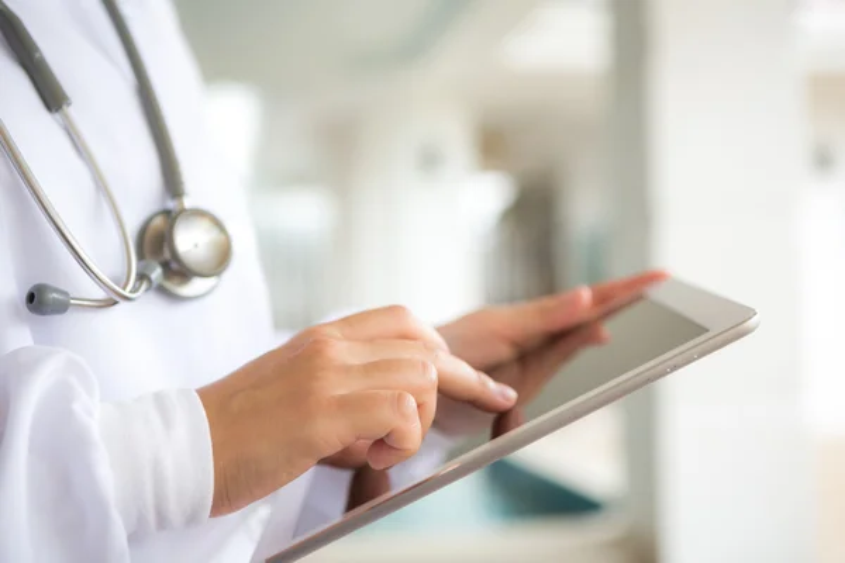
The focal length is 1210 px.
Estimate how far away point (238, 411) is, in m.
0.432
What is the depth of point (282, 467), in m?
0.430
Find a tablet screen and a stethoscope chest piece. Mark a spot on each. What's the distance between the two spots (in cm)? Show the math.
Tablet screen: at (585, 370), depth ~ 49.6 cm
Stethoscope chest piece: at (186, 249), depth ~ 50.9 cm
Gap across the image ~ 17.3 cm
Depth gap = 50.9 - 49.6 = 1.3 cm
Total distance = sqrt(gap across the image**2 + depth gap**2) = sqrt(17.3**2 + 1.3**2) = 17.3 cm
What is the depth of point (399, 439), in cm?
43.1
